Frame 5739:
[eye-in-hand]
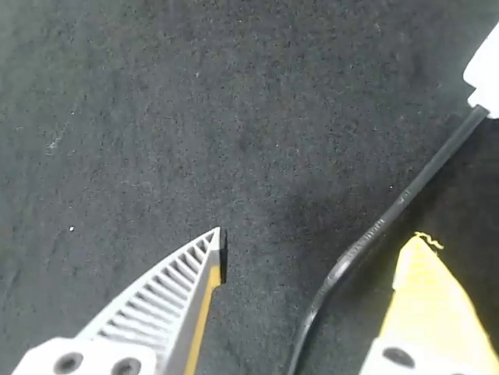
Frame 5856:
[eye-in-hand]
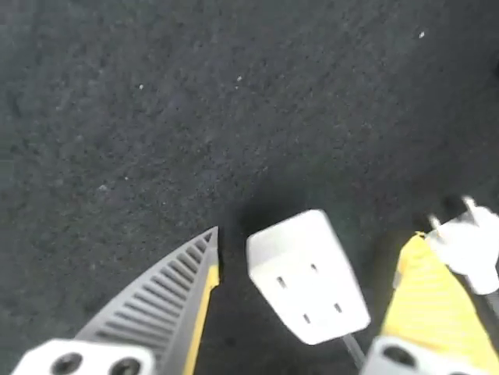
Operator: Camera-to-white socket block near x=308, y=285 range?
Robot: 4.6 inches
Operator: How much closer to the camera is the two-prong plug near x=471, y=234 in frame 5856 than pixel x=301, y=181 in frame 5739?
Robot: 1.2 inches
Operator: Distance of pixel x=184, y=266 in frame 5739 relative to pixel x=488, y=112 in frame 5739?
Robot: 4.7 inches
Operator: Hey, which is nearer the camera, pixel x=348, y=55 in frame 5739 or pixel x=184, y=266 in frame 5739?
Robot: Pixel x=184, y=266 in frame 5739
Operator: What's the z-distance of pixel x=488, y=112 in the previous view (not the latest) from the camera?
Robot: 5.1 inches
